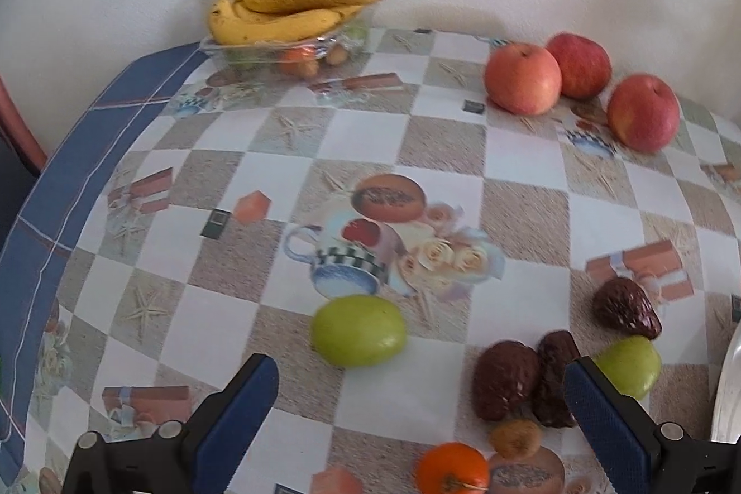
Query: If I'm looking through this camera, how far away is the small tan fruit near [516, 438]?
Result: About 15.3 centimeters
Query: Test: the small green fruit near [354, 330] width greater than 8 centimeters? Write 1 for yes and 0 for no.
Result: 0
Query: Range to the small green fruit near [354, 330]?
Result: About 16.6 centimeters
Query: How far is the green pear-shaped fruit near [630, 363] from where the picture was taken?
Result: About 16.0 centimeters
